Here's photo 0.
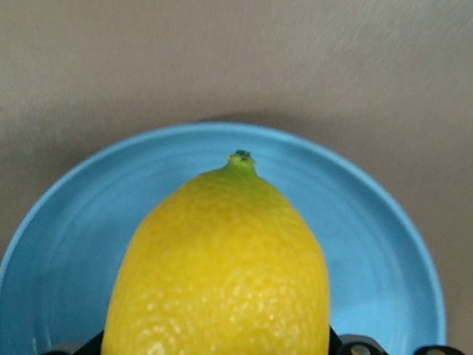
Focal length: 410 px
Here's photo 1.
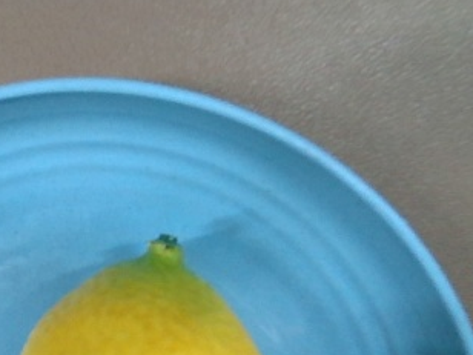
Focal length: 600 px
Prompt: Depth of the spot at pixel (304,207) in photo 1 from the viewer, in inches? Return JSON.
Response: {"value_in": 5.7}

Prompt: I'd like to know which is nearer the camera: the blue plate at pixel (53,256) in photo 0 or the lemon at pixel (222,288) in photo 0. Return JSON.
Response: {"value": "lemon"}

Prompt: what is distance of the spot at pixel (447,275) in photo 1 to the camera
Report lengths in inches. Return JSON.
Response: {"value_in": 6.6}

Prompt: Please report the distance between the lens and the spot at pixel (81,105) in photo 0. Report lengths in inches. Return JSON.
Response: {"value_in": 7.4}

